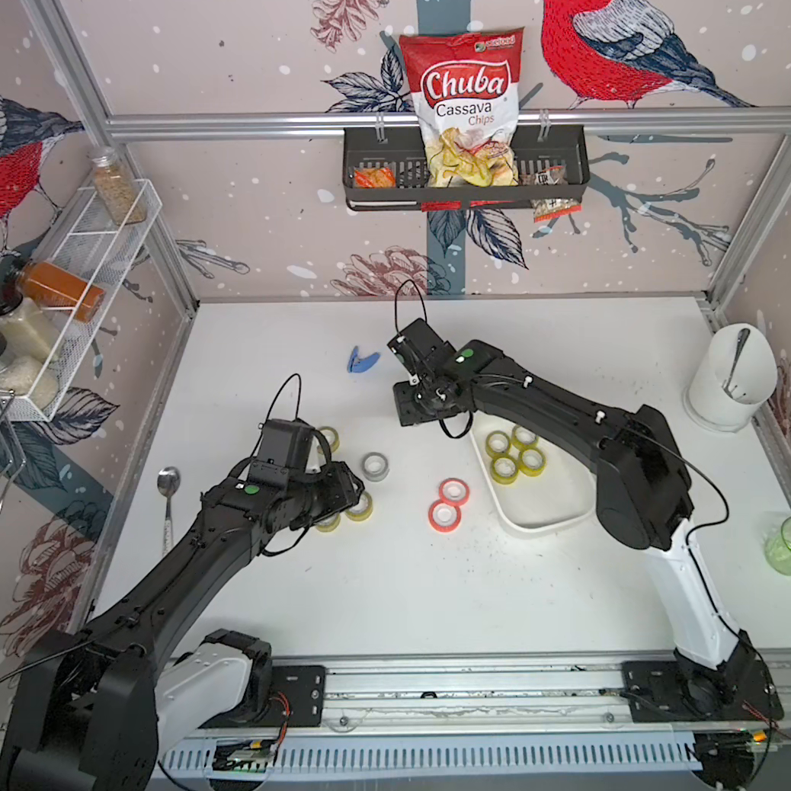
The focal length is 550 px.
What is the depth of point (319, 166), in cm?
103.5
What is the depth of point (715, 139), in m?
1.015
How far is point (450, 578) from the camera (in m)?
0.855
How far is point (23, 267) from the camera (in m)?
0.714
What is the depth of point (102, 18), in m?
0.812
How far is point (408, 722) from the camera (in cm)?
73.4
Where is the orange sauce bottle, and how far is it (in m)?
(46, 285), 0.722 m
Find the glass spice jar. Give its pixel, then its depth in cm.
(117, 193), 86.5 cm
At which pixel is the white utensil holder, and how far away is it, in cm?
(737, 366), 97.3 cm
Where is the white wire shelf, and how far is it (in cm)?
(72, 290), 73.3 cm
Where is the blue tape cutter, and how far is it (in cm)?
(357, 365), 109.6 cm
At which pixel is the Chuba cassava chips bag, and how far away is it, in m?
(465, 84), 0.818 m
